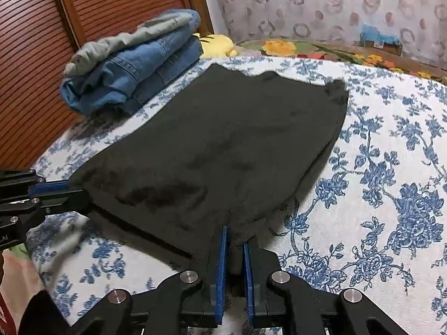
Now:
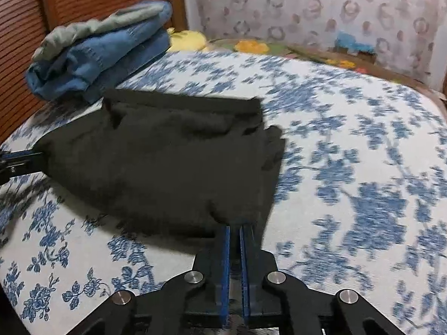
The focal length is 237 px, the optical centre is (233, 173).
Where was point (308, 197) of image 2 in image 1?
[355, 201]
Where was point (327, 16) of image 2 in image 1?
[349, 10]
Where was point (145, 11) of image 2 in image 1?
[174, 20]
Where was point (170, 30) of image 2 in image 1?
[197, 36]
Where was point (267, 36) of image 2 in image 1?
[292, 34]
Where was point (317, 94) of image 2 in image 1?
[354, 96]
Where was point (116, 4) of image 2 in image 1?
[139, 13]
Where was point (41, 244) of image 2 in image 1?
[94, 256]
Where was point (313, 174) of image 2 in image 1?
[358, 178]
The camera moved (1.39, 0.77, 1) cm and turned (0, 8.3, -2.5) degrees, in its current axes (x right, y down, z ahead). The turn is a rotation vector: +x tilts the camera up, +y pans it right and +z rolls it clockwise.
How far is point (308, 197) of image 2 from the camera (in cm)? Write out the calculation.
Same point in image 1: (355, 201)
Lens distortion: too large to triangulate
Depth ≈ 17.2 cm
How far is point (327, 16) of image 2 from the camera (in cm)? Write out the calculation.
Same point in image 1: (349, 10)
Lens distortion: too large to triangulate
Depth ≈ 151.2 cm
